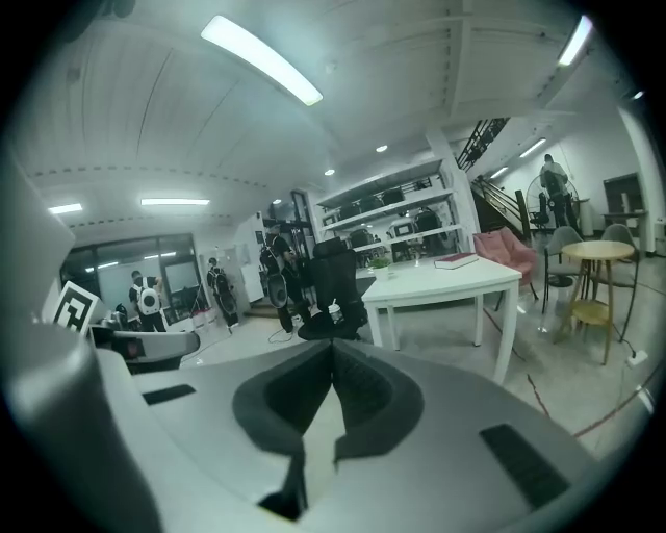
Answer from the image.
depth from camera for the point at [199, 354]
It's roughly 193 cm from the lens.
How far is the point at [344, 243] from where the picture was taken?
Estimated at 230 cm.
Camera-wise, the point at [259, 343] or the point at [263, 310], which is closer?
The point at [259, 343] is nearer the lens.
What's the camera depth reading for the point at [444, 143]?
Approximately 159 cm.
Depth of the point at [242, 223] from the viewer?
452 cm, roughly.
Estimate the true distance between the point at [259, 343] and the point at [263, 310].
It's about 151 cm.
